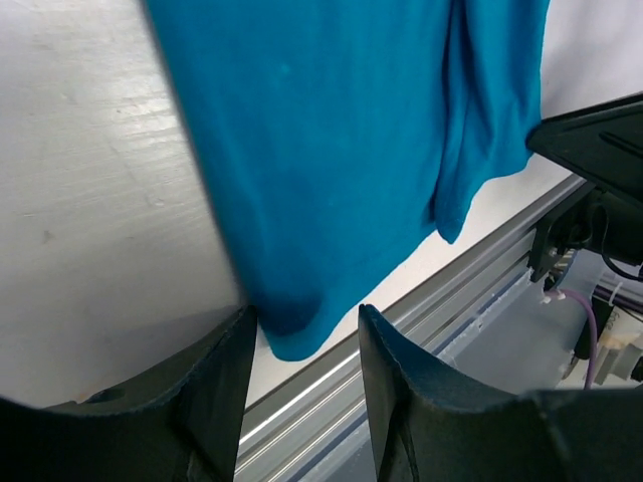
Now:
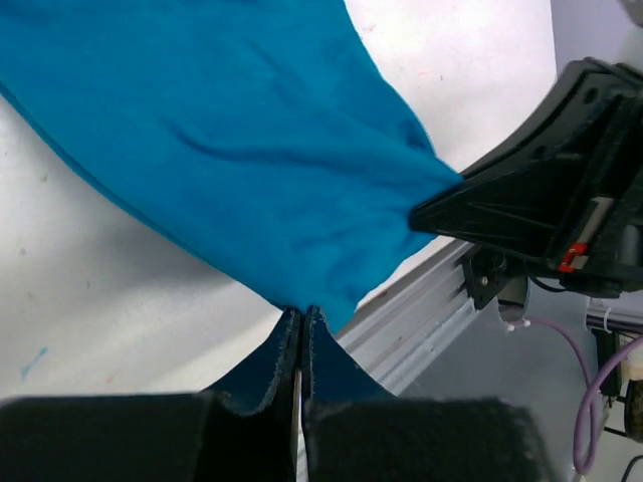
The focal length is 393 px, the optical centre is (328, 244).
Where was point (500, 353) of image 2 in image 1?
[527, 326]
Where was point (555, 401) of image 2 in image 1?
[544, 366]
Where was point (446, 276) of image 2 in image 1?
[517, 242]
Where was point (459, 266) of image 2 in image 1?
[532, 231]
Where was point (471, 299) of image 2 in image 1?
[530, 270]
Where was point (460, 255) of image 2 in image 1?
[540, 217]
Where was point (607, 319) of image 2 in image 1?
[615, 294]
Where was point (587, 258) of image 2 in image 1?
moved
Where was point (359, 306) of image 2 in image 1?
[431, 276]
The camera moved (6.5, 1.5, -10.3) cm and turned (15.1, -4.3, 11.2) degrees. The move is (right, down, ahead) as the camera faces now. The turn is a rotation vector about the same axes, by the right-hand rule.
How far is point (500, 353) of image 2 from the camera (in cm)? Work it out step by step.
Match in image 1: (527, 326)
Lens distortion: small
Corrected for the turn = (527, 326) rotated by (-15.1, 4.3, -11.2) degrees = (610, 398)
Shift in x = 610 - 500 = 110 px
Pixels from centre = 610 - 328 = 282 px
Depth = (focal length × move right - pixels from centre × move ahead) / shift = (393 × 6.5 - 282 × (-10.3)) / 110 = (2554.5 - (-2904.6)) / 110 = 5459.1 / 110 = 49.6 cm
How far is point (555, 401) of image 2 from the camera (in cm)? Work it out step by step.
Match in image 1: (544, 366)
Lens distortion: small
Corrected for the turn = (544, 366) rotated by (-15.1, 4.3, -11.2) degrees = (647, 444)
Shift in x = 647 - 555 = 92 px
Pixels from centre = 647 - 328 = 319 px
Depth = (focal length × move right - pixels from centre × move ahead) / shift = (393 × 6.5 - 319 × (-10.3)) / 92 = (2554.5 - (-3285.7)) / 92 = 5840.2 / 92 = 63.5 cm
